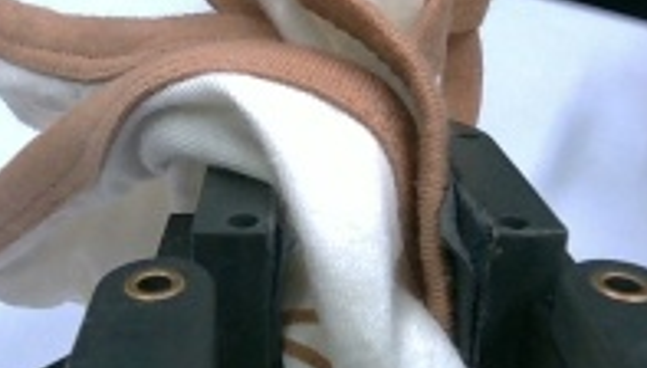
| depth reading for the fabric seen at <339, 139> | 94 mm |
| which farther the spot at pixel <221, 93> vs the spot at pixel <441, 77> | The spot at pixel <441, 77> |
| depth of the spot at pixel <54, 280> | 153 mm |
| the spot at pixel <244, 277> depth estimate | 84 mm |
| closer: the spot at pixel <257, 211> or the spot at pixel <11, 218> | The spot at pixel <257, 211> |
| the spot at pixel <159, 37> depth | 131 mm |
